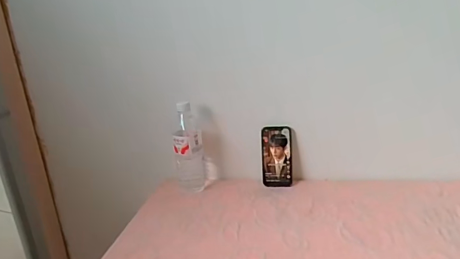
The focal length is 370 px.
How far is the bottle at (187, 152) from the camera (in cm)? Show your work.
Opposite edges: (183, 101), (193, 191)
True size across the line of sight ≈ 22.3 cm
Apparent size = √((193 - 183)² + (191 - 101)²) = 91 px
Depth = focal length · true size / apparent size = 370 · 22.3 / 91 = 90.7 cm
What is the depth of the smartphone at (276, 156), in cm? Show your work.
Opposite edges: (276, 126), (277, 187)
True size across the line of sight ≈ 15.0 cm
Apparent size = √((277 - 276)² + (187 - 126)²) = 61 px
Depth = focal length · true size / apparent size = 370 · 15.0 / 61 = 91.0 cm
